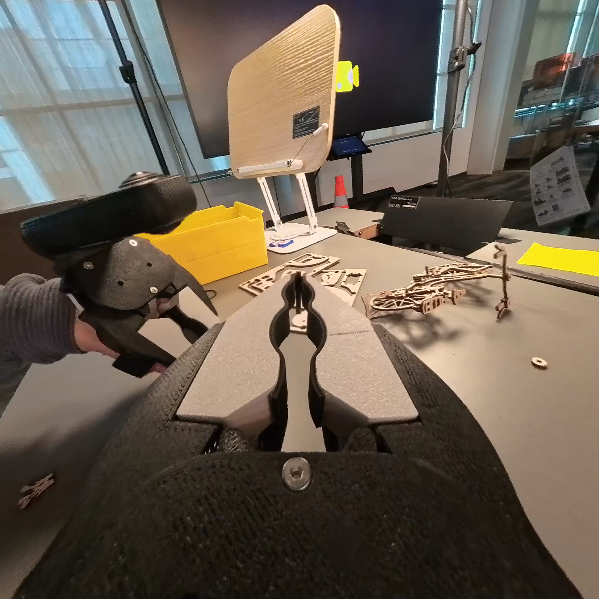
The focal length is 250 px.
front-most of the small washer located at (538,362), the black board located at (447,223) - the small washer
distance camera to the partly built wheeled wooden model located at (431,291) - 0.274 m
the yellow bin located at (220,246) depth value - 0.445 m
